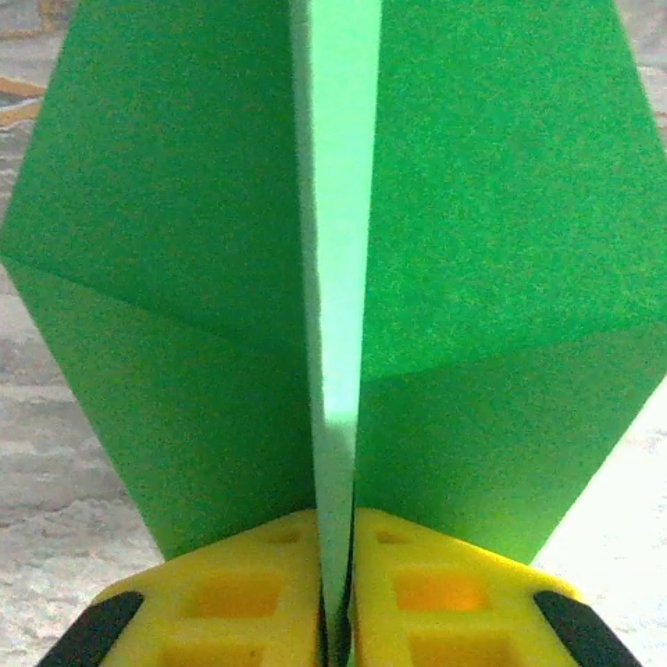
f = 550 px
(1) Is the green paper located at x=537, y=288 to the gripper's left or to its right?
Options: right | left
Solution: right
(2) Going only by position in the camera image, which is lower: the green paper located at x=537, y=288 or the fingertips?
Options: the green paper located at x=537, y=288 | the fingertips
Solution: the fingertips
